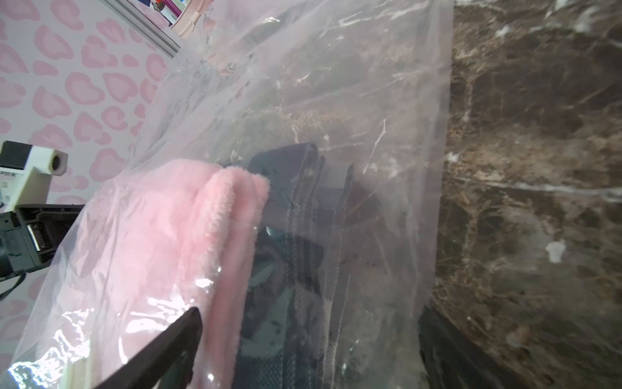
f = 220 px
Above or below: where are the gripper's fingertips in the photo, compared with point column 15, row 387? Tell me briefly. In the photo, the gripper's fingertips are above point column 15, row 387.
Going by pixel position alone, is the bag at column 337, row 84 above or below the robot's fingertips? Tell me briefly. In the shot, the bag at column 337, row 84 is above the robot's fingertips.
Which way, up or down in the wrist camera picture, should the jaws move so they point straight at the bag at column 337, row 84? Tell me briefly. Up, in the camera frame.
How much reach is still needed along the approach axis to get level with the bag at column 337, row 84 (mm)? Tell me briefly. 232 millimeters ahead.
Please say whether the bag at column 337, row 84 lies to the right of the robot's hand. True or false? True.
